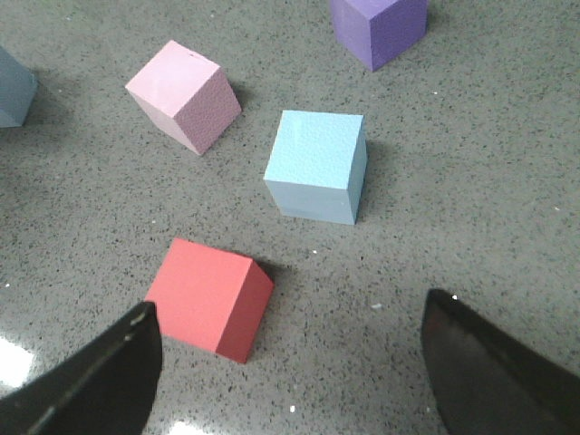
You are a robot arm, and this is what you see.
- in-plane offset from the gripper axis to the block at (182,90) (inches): 3.5 to the left / 1.3 up
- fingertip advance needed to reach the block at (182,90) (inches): 10.8
